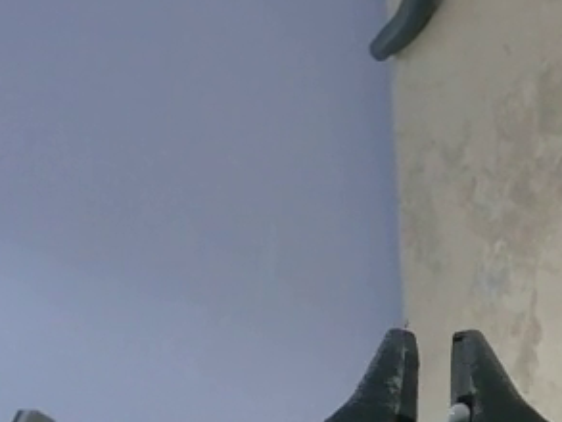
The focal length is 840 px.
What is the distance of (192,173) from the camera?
84.1 centimetres

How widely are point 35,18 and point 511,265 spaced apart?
1.714 feet

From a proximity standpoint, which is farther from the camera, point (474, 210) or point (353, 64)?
point (353, 64)

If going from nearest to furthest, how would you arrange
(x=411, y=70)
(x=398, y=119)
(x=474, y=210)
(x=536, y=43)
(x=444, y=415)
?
(x=444, y=415) → (x=536, y=43) → (x=474, y=210) → (x=411, y=70) → (x=398, y=119)

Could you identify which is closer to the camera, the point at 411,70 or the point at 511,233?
the point at 511,233

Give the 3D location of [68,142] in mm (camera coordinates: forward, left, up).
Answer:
(830, 191, 62)

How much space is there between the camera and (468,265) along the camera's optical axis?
2.031 feet

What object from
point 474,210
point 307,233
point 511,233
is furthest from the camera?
point 307,233

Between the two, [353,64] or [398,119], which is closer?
[398,119]

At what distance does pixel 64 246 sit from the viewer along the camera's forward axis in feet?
2.695

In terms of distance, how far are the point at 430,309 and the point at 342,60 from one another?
0.291 meters

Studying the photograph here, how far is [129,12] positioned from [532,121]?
1.552 feet

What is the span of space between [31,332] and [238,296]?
0.616 ft

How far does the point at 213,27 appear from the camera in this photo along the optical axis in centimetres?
85.7

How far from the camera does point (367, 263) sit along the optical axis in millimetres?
853

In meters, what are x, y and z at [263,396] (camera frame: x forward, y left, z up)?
(0.830, 0.015, -0.182)

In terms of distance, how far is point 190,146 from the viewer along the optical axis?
84.4 cm

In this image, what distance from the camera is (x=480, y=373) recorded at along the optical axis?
112mm

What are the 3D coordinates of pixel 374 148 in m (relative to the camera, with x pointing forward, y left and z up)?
(0.864, -0.099, 0.064)

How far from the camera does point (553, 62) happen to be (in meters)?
0.472

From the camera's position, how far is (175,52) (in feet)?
2.788

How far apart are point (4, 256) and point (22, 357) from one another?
0.094m

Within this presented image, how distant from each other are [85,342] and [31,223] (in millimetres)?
119
